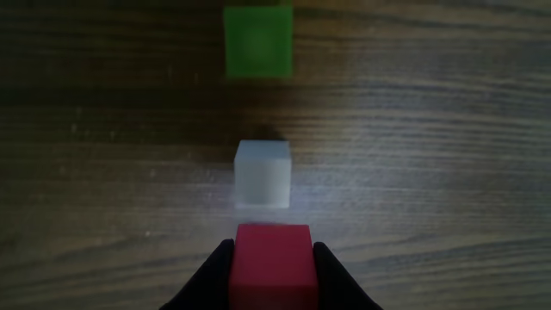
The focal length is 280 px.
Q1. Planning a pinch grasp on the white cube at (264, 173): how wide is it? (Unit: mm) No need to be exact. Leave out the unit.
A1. 27

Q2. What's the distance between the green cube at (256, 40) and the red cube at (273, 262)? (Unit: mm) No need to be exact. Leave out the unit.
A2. 82

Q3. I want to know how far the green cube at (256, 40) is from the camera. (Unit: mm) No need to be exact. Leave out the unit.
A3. 109

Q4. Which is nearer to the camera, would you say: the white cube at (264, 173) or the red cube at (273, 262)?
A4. red cube

